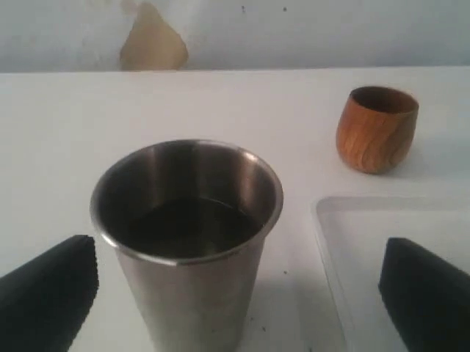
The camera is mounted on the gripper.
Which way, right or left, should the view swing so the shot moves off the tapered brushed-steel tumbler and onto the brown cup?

right

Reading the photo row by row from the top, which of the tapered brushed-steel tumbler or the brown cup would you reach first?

the brown cup

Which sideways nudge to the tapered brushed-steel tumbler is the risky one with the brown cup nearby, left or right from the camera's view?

right

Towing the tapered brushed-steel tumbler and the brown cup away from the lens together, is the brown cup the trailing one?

no

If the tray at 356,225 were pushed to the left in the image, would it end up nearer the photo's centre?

yes

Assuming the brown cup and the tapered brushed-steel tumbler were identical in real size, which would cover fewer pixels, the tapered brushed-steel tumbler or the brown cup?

the brown cup

